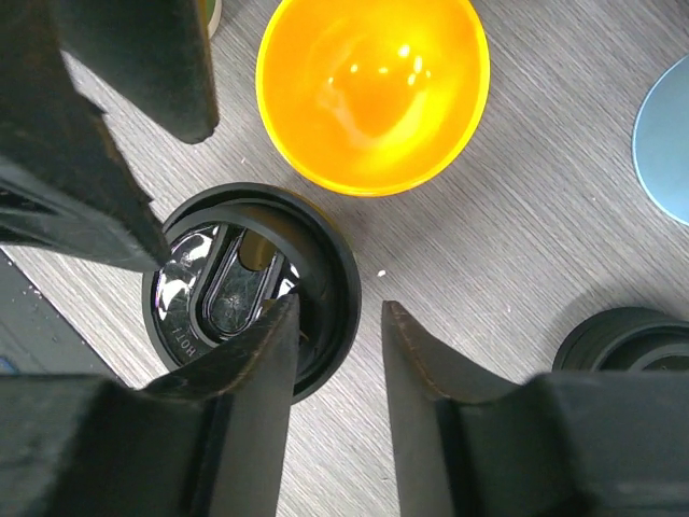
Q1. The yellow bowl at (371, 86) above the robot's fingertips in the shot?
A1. yes

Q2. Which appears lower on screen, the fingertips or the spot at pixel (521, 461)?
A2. the spot at pixel (521, 461)

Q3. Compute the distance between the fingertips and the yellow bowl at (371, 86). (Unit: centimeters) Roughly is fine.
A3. 14 cm

